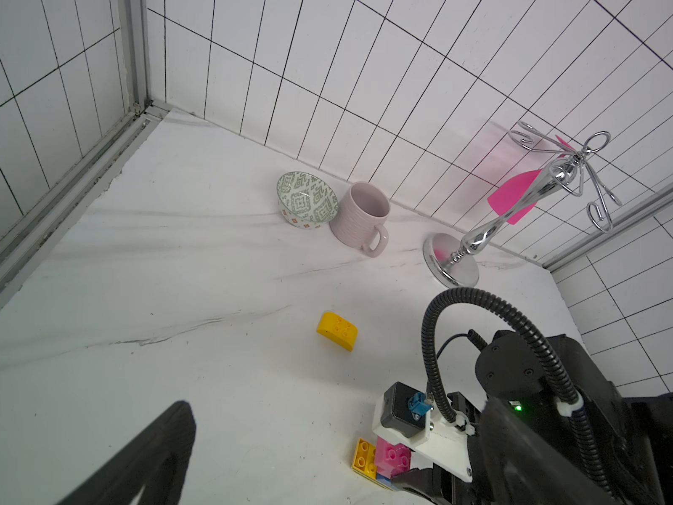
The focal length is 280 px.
<question>closest to cam between the surface at (284, 334) and the surface at (143, 120)?</question>
<answer>the surface at (284, 334)</answer>
<question>How much distance separates the camera from the surface at (504, 202) (centimeters)?</question>
<answer>60.8 cm</answer>
<question>Calculate the distance from the surface at (143, 120) to the surface at (284, 334). Give it in centimeters.</question>
<answer>45.9 cm</answer>
<question>Is the surface at (374, 237) or is the surface at (435, 485) the farther one from the camera?</question>
<answer>the surface at (374, 237)</answer>
